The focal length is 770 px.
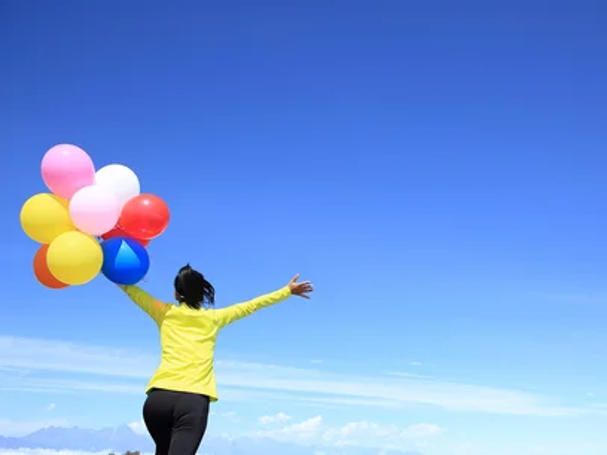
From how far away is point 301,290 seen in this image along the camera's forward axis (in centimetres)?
684

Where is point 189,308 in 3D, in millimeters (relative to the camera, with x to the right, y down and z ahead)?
(-904, 646, 6207)

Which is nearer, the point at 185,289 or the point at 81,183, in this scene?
the point at 185,289

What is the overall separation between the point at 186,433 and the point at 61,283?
87.4 inches

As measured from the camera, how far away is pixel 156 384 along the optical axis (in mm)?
5903

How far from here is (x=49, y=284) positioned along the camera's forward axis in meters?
7.29

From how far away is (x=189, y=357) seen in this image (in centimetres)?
601

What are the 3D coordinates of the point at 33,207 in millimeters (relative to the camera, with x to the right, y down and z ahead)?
(-2452, -183, 7182)

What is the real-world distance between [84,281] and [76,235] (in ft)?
1.35

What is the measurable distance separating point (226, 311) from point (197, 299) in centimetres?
29

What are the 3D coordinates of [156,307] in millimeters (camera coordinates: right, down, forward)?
(-1181, 643, 6311)

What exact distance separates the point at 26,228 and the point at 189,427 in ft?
8.66

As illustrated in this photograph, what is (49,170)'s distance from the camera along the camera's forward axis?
7413 mm

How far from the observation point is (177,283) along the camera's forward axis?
245 inches

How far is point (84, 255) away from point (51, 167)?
3.66 ft

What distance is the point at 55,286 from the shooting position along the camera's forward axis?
7.27m

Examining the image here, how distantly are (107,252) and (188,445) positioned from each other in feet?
6.83

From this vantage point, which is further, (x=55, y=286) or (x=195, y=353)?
(x=55, y=286)

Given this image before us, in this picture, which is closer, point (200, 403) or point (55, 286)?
point (200, 403)

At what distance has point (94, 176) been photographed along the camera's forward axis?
7.62 meters

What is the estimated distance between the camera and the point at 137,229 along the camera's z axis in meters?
7.21
